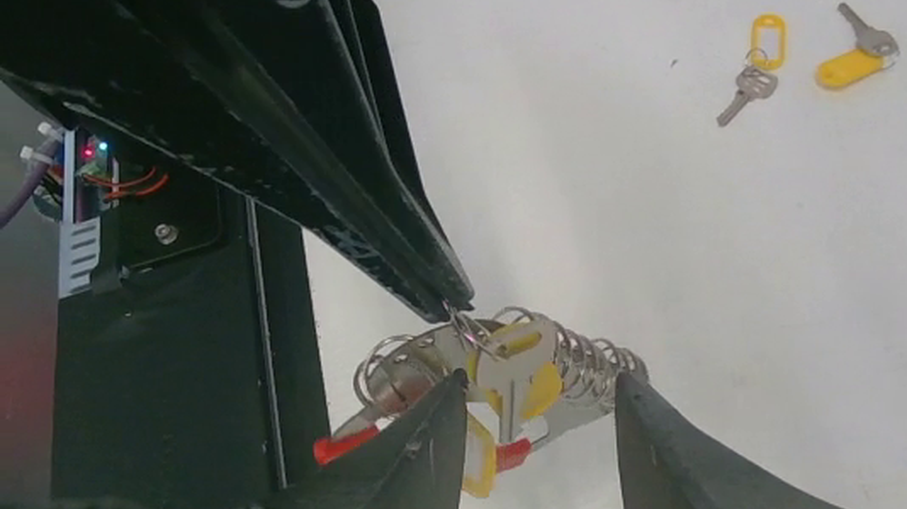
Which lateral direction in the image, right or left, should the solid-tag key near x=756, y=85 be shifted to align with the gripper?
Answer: left
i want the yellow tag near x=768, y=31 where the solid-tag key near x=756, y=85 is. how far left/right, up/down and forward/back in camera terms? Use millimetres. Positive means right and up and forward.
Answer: (-14, -43, -16)
